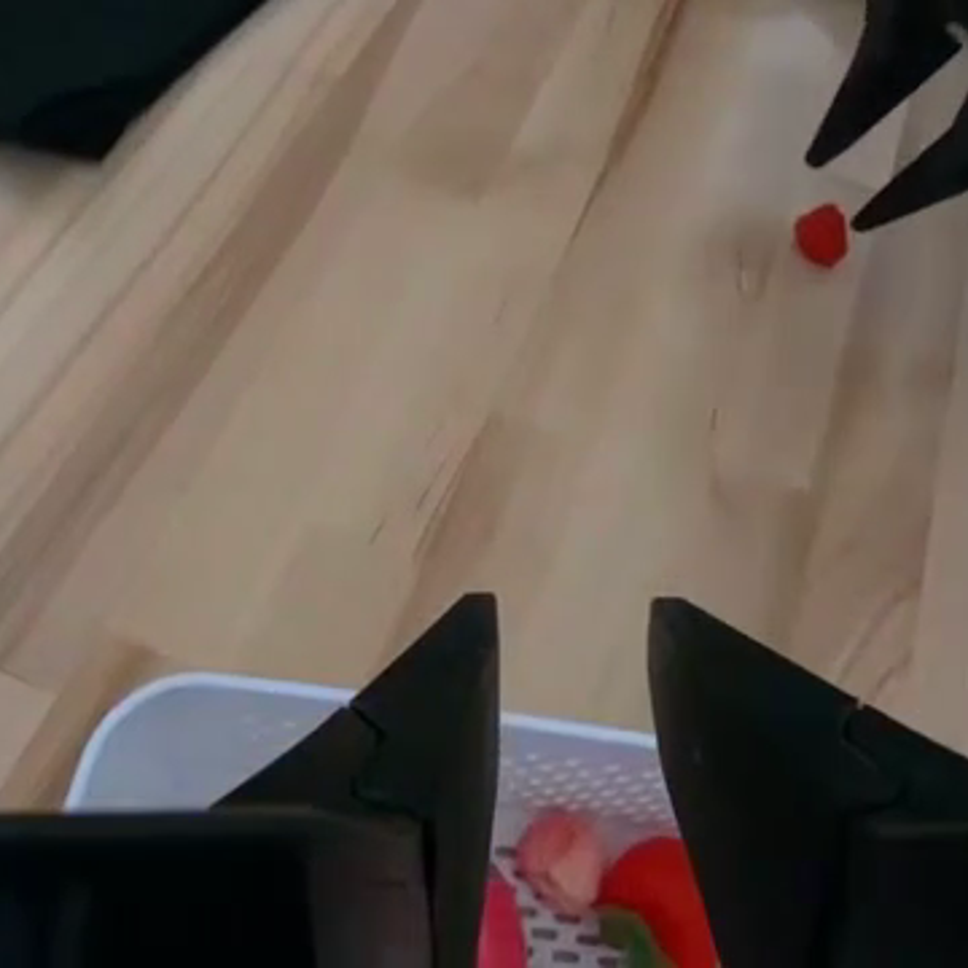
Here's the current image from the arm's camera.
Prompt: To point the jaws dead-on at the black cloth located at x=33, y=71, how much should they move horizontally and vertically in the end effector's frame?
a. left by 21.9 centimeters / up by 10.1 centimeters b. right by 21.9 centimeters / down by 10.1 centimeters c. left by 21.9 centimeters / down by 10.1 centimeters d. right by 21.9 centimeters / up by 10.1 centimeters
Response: a. left by 21.9 centimeters / up by 10.1 centimeters

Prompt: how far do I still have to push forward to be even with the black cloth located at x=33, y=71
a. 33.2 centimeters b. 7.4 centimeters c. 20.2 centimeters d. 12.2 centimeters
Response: a. 33.2 centimeters

